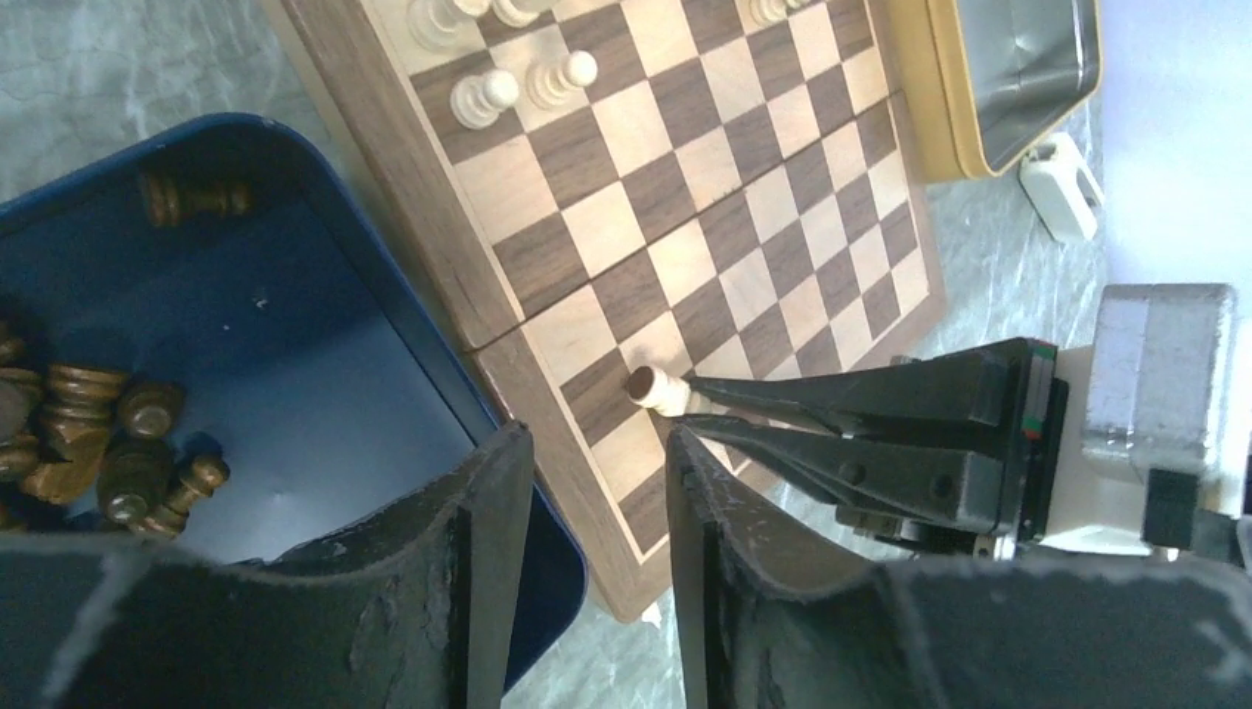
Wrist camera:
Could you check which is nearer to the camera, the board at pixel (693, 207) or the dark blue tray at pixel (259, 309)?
the dark blue tray
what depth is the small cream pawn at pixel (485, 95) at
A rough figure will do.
approx. 19 cm
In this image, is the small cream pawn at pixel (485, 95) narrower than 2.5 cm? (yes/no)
yes
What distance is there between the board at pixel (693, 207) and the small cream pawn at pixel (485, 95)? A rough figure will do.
approx. 11 cm
